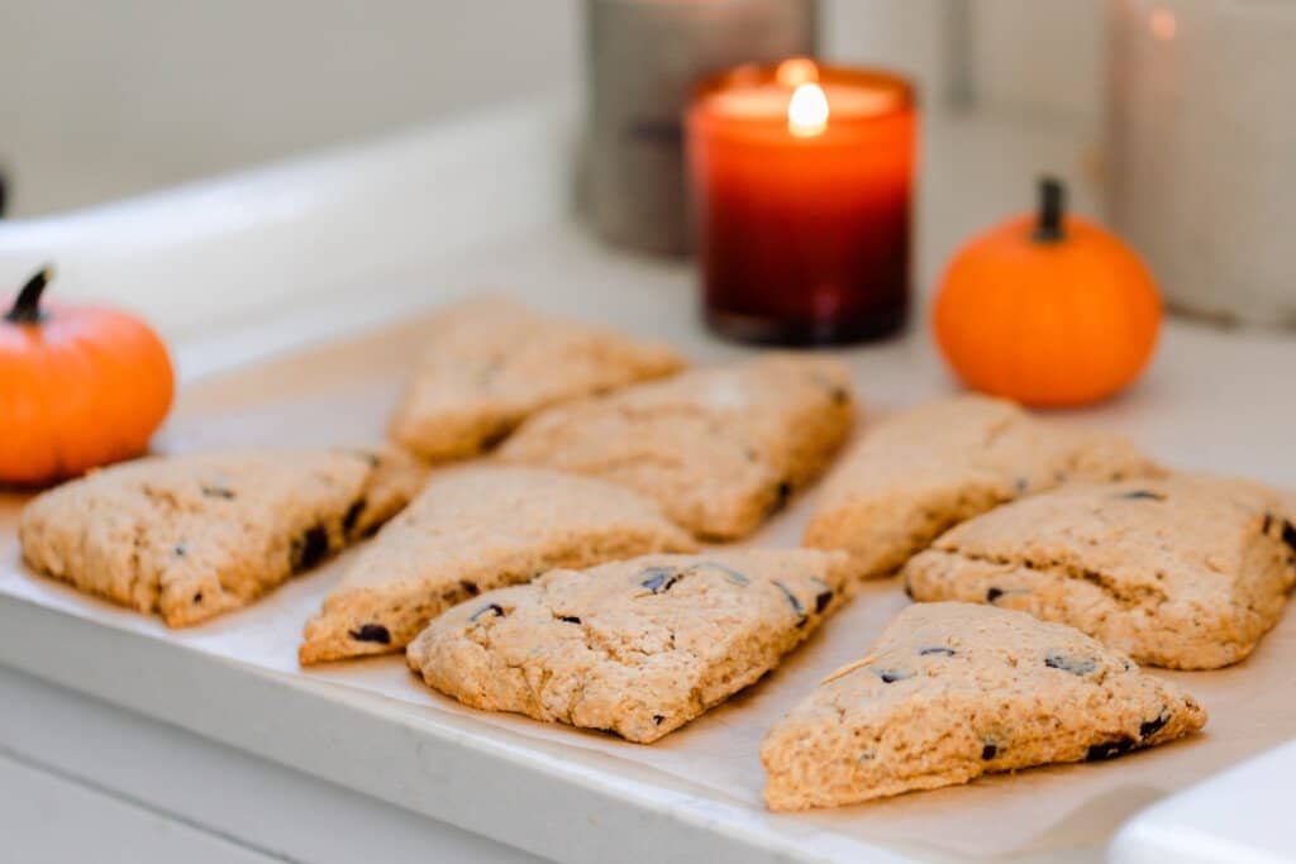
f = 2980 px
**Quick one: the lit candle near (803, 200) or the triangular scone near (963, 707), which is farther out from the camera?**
The lit candle is deeper.

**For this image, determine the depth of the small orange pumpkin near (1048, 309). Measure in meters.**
Estimated at 0.944 meters.

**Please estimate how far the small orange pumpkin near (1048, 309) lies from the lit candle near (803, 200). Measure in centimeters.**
Close to 10.7 centimeters.

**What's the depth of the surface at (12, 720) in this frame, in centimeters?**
Somewhere near 88.0 centimeters.

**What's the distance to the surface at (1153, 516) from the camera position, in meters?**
It's roughly 0.816 meters from the lens.

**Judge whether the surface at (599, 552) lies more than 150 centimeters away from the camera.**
no

